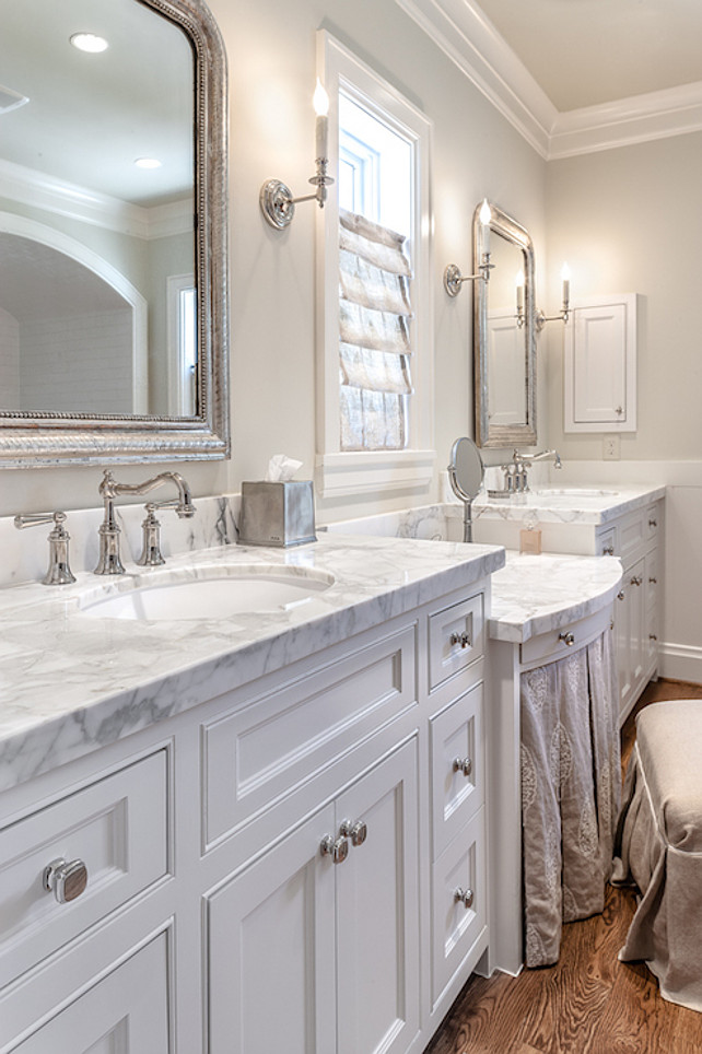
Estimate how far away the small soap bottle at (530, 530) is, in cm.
236.9
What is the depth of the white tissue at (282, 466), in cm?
164.7
